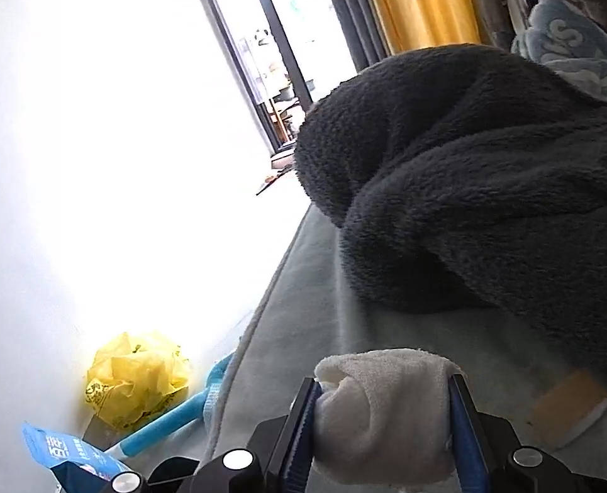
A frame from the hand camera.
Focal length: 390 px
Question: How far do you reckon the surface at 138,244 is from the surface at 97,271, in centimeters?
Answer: 22.6 centimeters

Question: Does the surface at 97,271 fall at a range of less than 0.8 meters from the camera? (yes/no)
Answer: no

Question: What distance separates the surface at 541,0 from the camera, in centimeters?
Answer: 41.8 centimeters or so.

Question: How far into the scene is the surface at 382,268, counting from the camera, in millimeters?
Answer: Close to 256 millimeters.

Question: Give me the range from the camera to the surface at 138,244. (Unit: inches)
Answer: About 53.1 inches from the camera.

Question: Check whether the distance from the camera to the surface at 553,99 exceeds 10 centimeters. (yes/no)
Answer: yes

